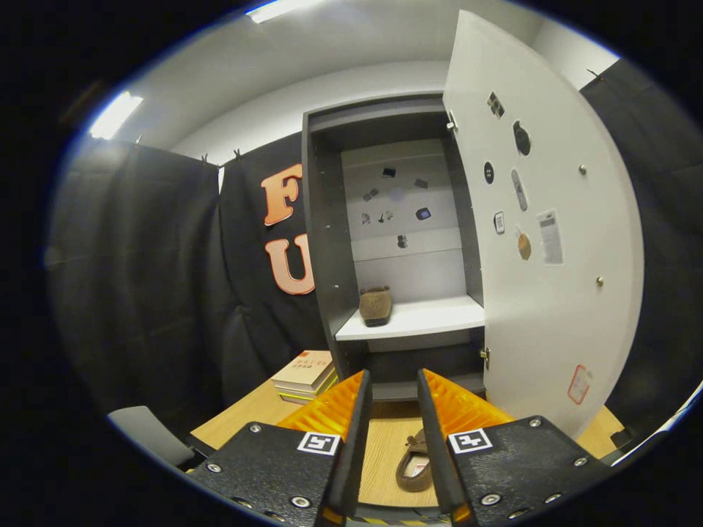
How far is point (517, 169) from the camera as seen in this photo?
0.670 ft

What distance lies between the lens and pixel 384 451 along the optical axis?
1.200 feet

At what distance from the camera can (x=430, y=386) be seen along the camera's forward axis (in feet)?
0.361

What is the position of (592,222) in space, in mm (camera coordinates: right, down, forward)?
(168, -37, 102)

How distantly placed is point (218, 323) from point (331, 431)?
1.137 meters

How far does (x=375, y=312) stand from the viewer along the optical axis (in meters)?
0.507

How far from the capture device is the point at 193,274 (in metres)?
0.960

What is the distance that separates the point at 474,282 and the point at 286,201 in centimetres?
85.9

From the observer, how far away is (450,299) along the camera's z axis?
0.623 metres

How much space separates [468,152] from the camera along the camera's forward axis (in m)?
0.356

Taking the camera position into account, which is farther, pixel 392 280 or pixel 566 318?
pixel 392 280

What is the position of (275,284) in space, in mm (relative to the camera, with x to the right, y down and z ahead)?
(-343, 103, 1037)

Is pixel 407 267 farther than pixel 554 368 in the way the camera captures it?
Yes

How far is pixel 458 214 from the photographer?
0.654m

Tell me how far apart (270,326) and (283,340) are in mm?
96

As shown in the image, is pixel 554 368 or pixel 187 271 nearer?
pixel 554 368

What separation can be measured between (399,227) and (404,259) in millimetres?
115

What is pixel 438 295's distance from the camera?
27.15 inches

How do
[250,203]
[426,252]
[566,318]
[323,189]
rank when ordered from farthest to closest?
1. [250,203]
2. [426,252]
3. [323,189]
4. [566,318]

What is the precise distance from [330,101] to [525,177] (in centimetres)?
148.1

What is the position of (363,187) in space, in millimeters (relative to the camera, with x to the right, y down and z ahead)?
(32, -283, 745)

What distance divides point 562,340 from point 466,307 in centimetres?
38.5

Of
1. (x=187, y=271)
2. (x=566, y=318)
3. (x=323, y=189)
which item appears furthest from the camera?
(x=187, y=271)
